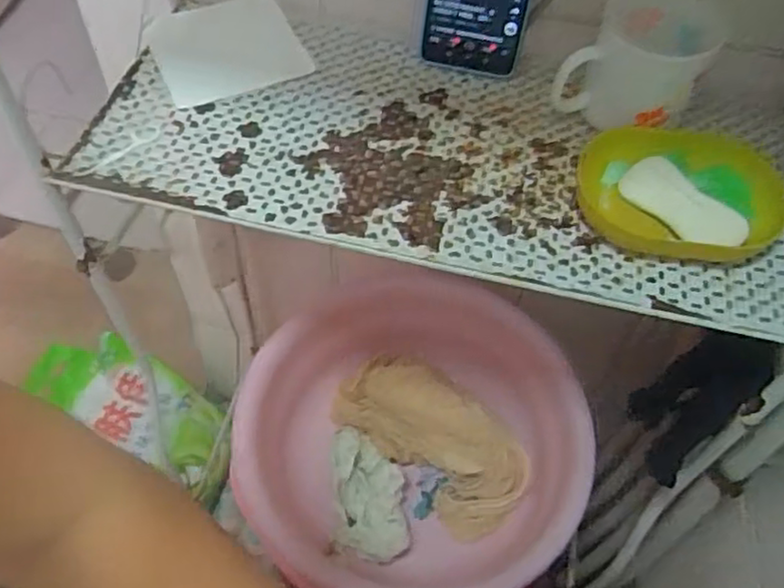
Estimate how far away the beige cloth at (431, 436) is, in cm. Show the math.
Endpoints: (359, 367), (510, 511)
Real size: about 24.7 cm
Apparent size = sqrt((510 - 359)^2 + (511 - 367)^2) = 209 px
Focal length: about 690 px
Depth = focal length * real size / apparent size = 690 * 24.7 / 209 = 81.5 cm
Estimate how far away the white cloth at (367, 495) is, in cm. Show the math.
Endpoints: (366, 435), (367, 560)
Real size: about 14.1 cm
Apparent size = sqrt((367 - 366)^2 + (560 - 435)^2) = 125 px
Depth = focal length * real size / apparent size = 690 * 14.1 / 125 = 77.8 cm
